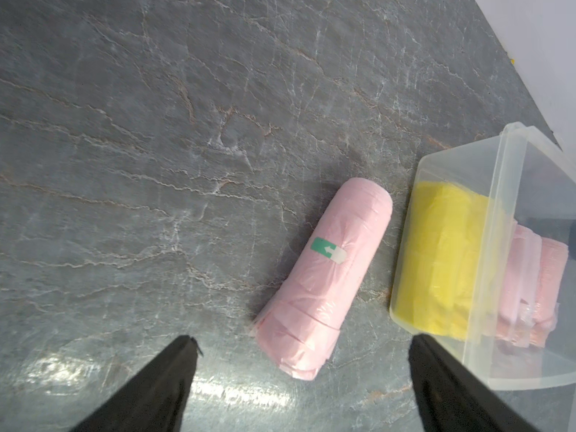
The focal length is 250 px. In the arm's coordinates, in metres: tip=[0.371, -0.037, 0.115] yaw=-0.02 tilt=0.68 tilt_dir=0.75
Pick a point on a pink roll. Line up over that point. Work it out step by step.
Pink roll: pixel (299, 320)
Spot straight below the gripper: (229, 279)
Offset right in the image ~ 0.033 m
Offset up in the image ~ -0.020 m
Image right, in the arm's axes = (cos(yaw), sin(yaw)) = (cos(-0.02), sin(-0.02)) = (1.000, -0.020)
Image up, in the arm's axes = (-sin(yaw), cos(yaw)) = (0.020, 1.000)
Move = offset right * image right + offset up * image up = 0.033 * (1.000, -0.020) + (-0.020) * (0.020, 1.000) = (0.033, -0.021) m
New position = tip + move = (0.371, -0.037) + (0.033, -0.021) = (0.404, -0.058) m
Length of the move = sqrt(0.033**2 + (-0.021)**2) = 0.039 m
Lined up before the move (within 0.02 m)? 0.039 >= 0.02, so no
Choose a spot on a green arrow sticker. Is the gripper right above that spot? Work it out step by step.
Green arrow sticker: pixel (324, 247)
Spot straight below the gripper: (229, 279)
Offset right in the image ~ 0.059 m
Offset up in the image ~ 0.022 m
Image right, in the arm's axes = (cos(yaw), sin(yaw)) = (cos(-0.02), sin(-0.02)) = (1.000, -0.020)
Image up, in the arm's axes = (-sin(yaw), cos(yaw)) = (0.020, 1.000)
Move = offset right * image right + offset up * image up = 0.059 * (1.000, -0.020) + 0.022 * (0.020, 1.000) = (0.059, 0.021) m
New position = tip + move = (0.371, -0.037) + (0.059, 0.021) = (0.430, -0.016) m
Length of the move = sqrt(0.059**2 + 0.021**2) = 0.063 m
Lined up (within 0.02 m)? 0.063 >= 0.02, so no
